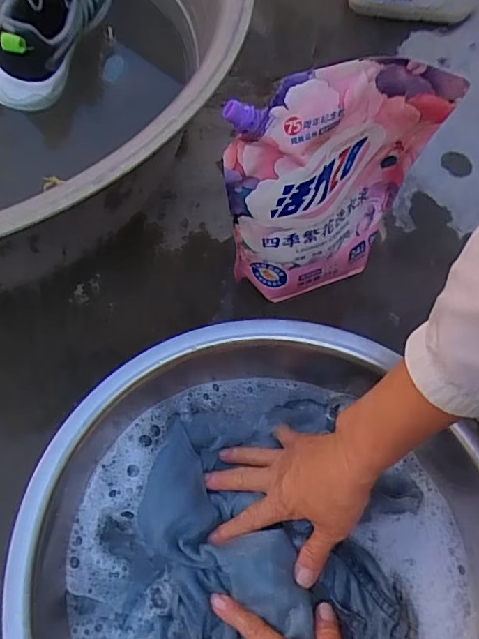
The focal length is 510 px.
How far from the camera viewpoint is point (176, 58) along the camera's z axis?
2.275ft

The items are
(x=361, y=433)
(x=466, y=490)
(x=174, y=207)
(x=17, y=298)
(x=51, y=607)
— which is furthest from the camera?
(x=174, y=207)

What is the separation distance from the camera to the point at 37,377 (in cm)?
56.2

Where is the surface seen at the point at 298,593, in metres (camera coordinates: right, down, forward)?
(0.046, 0.214, 0.400)

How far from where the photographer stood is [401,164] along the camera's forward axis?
0.548 metres

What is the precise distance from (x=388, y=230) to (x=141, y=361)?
1.293 feet

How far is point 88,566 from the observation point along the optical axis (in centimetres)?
41.5

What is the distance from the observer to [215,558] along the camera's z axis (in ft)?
1.353

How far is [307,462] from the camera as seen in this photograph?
412 mm

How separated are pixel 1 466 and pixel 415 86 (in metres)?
0.543

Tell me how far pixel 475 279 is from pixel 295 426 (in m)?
0.254

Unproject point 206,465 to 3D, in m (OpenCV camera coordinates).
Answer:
(-0.032, 0.140, 0.488)

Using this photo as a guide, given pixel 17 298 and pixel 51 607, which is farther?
pixel 17 298

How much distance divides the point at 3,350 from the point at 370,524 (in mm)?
433

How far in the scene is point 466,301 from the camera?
0.965ft

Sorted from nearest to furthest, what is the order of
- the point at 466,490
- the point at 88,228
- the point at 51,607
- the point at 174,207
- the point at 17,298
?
the point at 51,607 → the point at 466,490 → the point at 88,228 → the point at 17,298 → the point at 174,207

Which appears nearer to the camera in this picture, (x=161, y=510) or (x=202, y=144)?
(x=161, y=510)

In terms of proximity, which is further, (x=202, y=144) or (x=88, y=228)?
(x=202, y=144)

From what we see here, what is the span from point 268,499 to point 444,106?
374 mm

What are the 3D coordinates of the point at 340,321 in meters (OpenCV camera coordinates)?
(0.122, 0.002, 0.623)

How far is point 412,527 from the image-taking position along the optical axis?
44.5 centimetres

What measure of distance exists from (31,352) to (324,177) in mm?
378

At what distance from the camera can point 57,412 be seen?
0.543 metres
